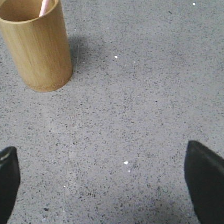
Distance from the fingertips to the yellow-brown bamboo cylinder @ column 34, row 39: 0.22 m.
